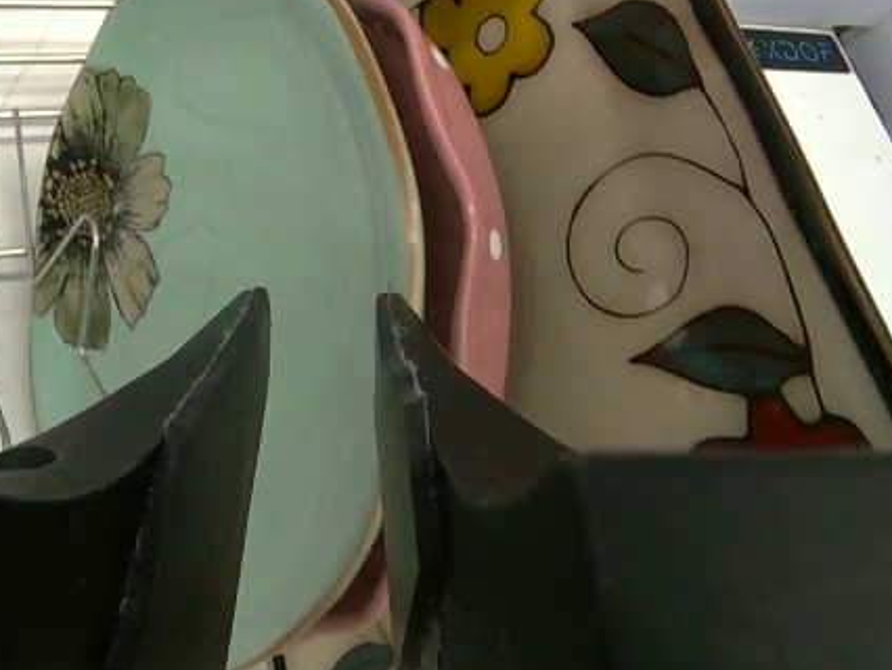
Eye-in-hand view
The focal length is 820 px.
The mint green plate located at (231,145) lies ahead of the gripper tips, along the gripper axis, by 7.4 centimetres.
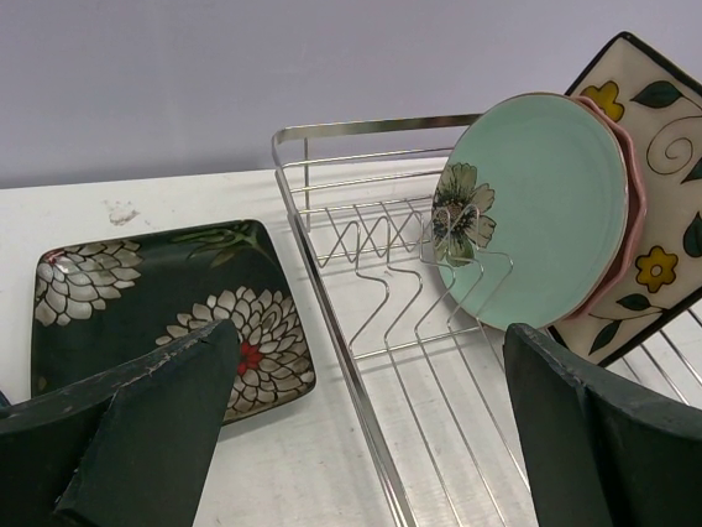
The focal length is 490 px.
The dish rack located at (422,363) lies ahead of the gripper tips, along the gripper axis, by 13.3 centimetres.
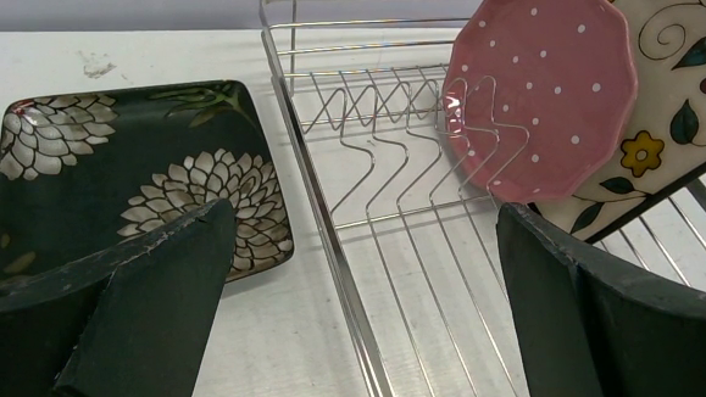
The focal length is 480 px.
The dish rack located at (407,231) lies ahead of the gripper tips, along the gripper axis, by 13.6 centimetres.
